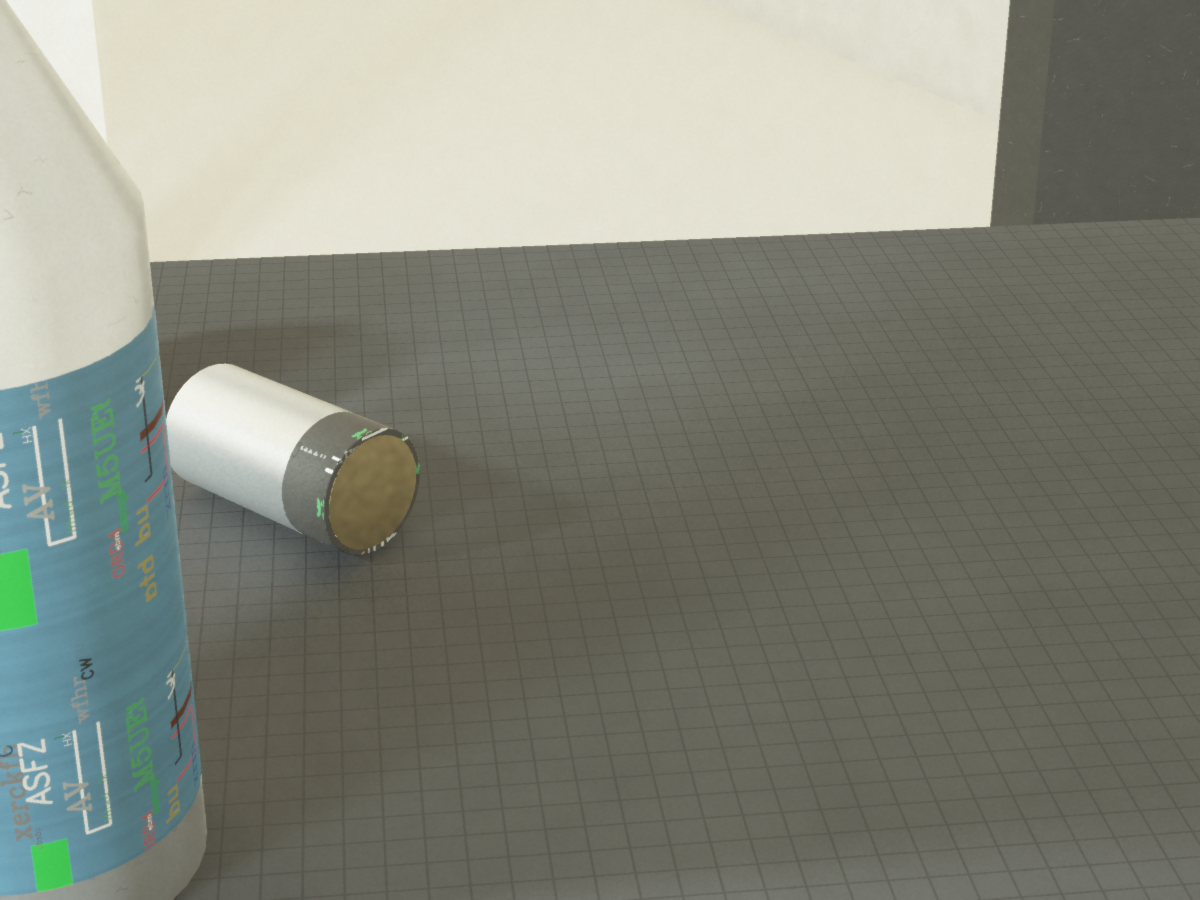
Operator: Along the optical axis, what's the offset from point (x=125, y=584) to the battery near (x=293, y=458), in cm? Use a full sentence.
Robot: The battery near (x=293, y=458) is more remote from the camera than point (x=125, y=584) by 14.5 cm.
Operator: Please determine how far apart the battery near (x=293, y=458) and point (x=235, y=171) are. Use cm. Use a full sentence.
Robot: The distance separating the battery near (x=293, y=458) and point (x=235, y=171) is roughly 273.5 cm.
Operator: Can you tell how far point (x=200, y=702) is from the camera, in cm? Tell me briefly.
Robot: The picture puts point (x=200, y=702) at a depth of 46.7 cm.
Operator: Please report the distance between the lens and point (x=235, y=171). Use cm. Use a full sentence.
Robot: From the viewpoint of this photo, point (x=235, y=171) is 317.6 cm away.
